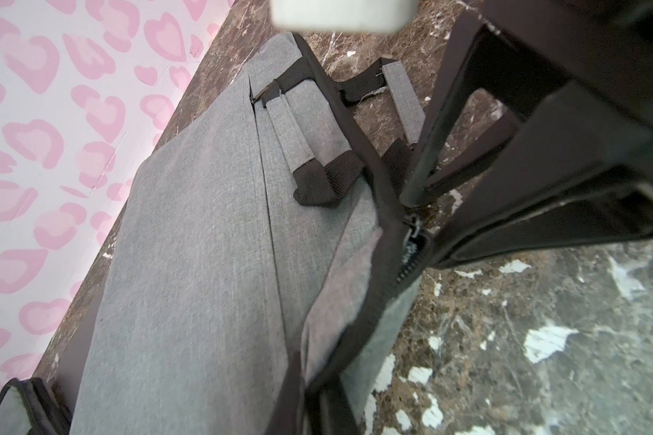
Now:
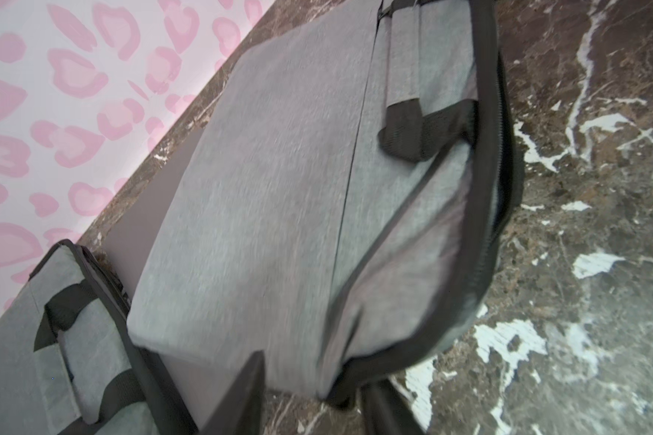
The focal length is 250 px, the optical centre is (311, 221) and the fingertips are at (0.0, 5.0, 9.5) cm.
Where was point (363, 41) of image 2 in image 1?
[245, 122]
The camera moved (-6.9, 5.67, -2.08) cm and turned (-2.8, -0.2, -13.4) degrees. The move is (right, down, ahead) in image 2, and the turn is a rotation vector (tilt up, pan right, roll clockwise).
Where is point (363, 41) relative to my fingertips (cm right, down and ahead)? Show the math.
Match in image 1: (245, 122)
Lens distortion: small
Without the rotation = (245, 122) rotated by (2.8, 0.2, 13.4) degrees = (271, 95)
Shift in x = 271 - 363 = -92 px
Pixels from centre = 271 - 311 = -40 px
Depth = (focal length · move right - pixels from centre · move ahead) / shift = (250 · (-6.9) - (-40) · (-2.08)) / (-92) = (-1725 - 83.2) / (-92) = -1808.2 / (-92) = 19.7 cm
Right of the camera ≈ 4.1 cm
Down from the camera ≈ -13.3 cm
Offset = (right, down, depth) - fingertips = (4.1, -13.3, 19.7) - (0.0, 5.0, 9.5) = (4.1, -18.3, 10.2) cm
Between the fingers? no
